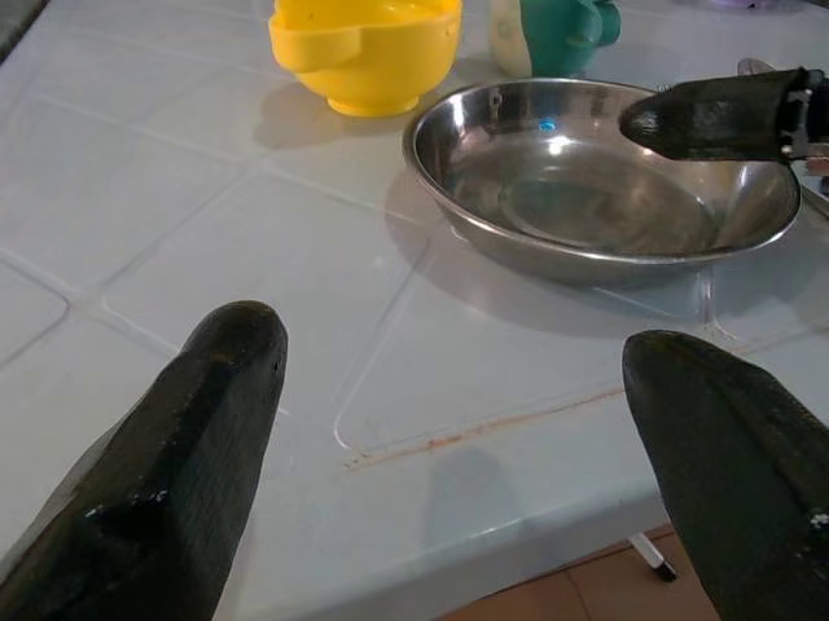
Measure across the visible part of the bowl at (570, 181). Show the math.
Real size ≈ 15.0 cm
Edge pixels: (420, 181), (795, 181)
Apparent size = 795 − 420 = 375 px
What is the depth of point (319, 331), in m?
0.184
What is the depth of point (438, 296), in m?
0.197
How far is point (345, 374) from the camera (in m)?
0.170
